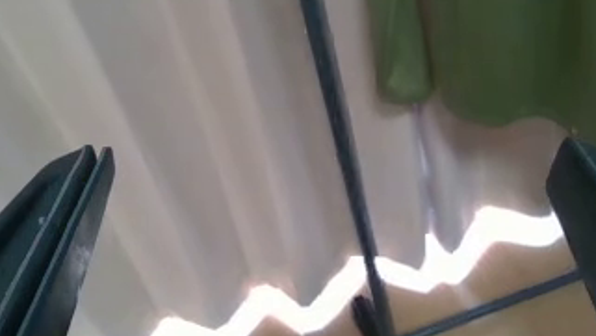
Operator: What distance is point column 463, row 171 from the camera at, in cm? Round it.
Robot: 102 cm
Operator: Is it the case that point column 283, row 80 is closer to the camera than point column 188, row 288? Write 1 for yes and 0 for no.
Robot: 1
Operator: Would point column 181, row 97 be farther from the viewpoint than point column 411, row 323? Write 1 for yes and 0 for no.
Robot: 0
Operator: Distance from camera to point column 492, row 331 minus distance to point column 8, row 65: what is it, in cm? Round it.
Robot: 26 cm
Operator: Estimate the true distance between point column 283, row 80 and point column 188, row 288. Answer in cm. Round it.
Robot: 44 cm
